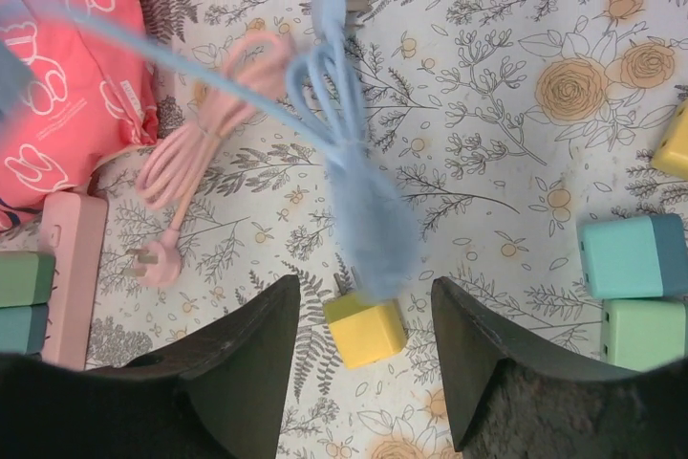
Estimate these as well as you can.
In this frame rotated by 180 degrees, is the yellow plug located at (x=367, y=330) to the right or left of the pink power strip located at (x=75, y=214)?

Left.

Suppose the image is a map with north at the bottom. Is the pink power strip located at (x=75, y=214) north of the yellow plug located at (x=367, y=330)?

No.

In a horizontally flipped copy of this photo, is the yellow plug located at (x=367, y=330) to the right or left of the pink power strip located at (x=75, y=214)?

Left.

